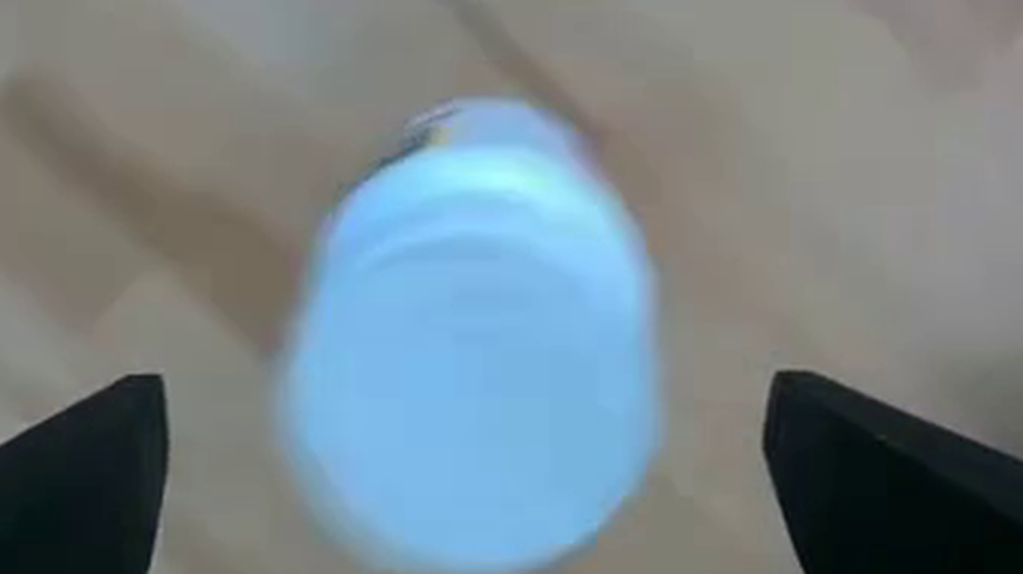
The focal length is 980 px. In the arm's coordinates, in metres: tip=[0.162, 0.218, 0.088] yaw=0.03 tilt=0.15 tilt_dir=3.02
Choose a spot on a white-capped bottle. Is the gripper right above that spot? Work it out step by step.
White-capped bottle: at (475, 376)
Going straight down, the gripper lands at: (493, 415)
Offset right in the picture ~ -0.003 m
Offset up in the picture ~ 0.005 m
Picture right, in the arm's axes = (cos(yaw), sin(yaw)) = (cos(0.03), sin(0.03)) = (1.000, 0.030)
Picture up, in the arm's axes = (-sin(yaw), cos(yaw)) = (-0.030, 1.000)
Move = offset right * picture right + offset up * picture up = -0.003 * (1.000, 0.030) + 0.005 * (-0.030, 1.000) = (-0.003, 0.005) m
Target = tip + move = (0.162, 0.218) + (-0.003, 0.005) = (0.159, 0.223) m
Length of the move = sqrt((-0.003)**2 + 0.005**2) = 0.006 m
Lined up (within 0.02 m)? 0.006 < 0.02, so yes
